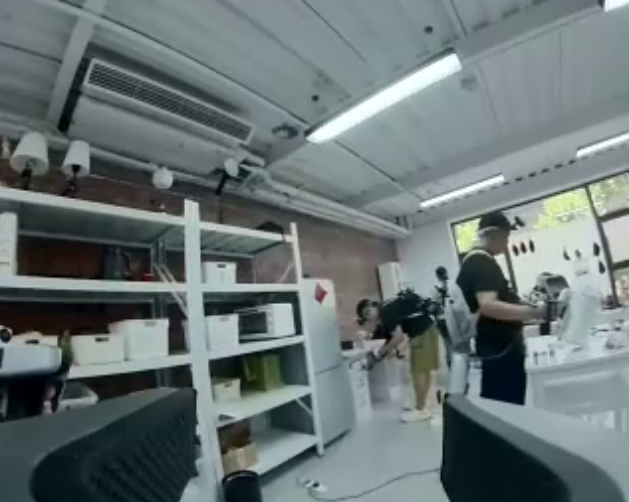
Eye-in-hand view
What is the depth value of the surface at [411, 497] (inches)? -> Roughly 58.1 in.
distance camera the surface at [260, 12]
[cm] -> Roughly 155.2 cm.
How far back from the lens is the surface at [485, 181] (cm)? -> Roughly 372.6 cm.
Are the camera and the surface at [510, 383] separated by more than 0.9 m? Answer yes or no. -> Yes.
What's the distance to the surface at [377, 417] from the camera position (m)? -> Roughly 2.998 m.
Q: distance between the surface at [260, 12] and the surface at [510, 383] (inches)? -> Roughly 105.5 in.
